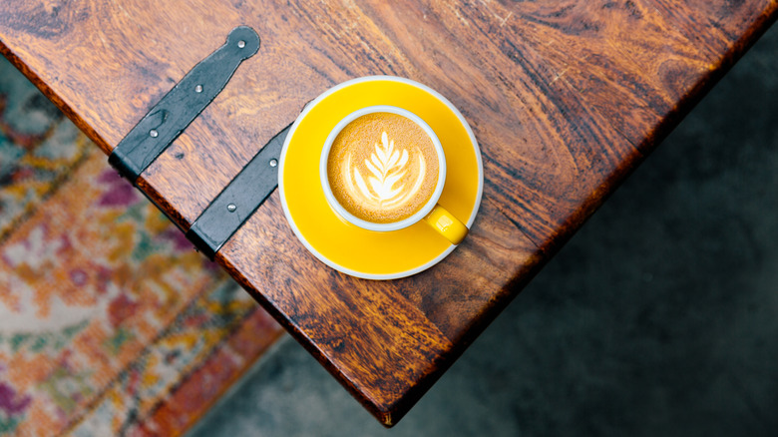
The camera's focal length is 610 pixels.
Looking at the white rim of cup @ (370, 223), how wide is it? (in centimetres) 9.0cm
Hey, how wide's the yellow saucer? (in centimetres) It measures about 15.5cm.
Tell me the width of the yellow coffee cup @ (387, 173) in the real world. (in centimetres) About 9.1cm.
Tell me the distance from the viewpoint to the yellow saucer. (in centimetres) Around 46.2cm.
